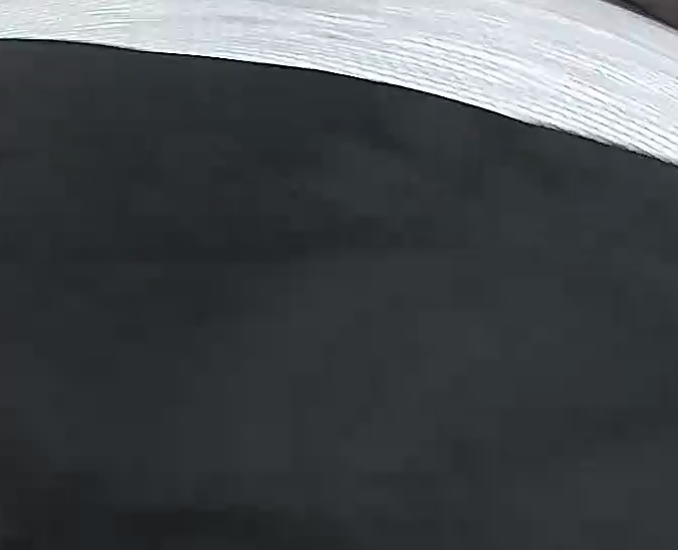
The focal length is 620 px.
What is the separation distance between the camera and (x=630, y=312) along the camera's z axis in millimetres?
156

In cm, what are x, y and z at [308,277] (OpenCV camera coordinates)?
(-0.7, 0.1, 15.1)

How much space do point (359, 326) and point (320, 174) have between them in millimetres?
61

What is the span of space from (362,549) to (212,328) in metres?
0.060

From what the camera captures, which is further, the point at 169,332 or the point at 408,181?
the point at 408,181

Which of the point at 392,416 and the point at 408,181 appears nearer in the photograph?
the point at 392,416

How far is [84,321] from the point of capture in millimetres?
135

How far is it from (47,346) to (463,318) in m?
0.098

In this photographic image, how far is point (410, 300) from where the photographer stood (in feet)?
0.490

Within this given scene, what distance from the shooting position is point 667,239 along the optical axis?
0.605ft

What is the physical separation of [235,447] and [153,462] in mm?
16

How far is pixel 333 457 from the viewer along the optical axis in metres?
0.116

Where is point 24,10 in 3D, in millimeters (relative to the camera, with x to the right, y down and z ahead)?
(-187, -173, 324)

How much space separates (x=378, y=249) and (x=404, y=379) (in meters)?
0.042

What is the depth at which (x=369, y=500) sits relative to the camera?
0.110 meters

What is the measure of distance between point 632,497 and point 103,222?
0.486ft

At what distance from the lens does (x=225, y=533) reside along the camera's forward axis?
4.01 inches

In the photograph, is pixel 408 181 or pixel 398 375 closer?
pixel 398 375

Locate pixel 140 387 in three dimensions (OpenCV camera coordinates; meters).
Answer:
(-0.042, 0.023, 0.123)

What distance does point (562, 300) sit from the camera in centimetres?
15.6

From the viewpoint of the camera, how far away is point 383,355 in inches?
5.34
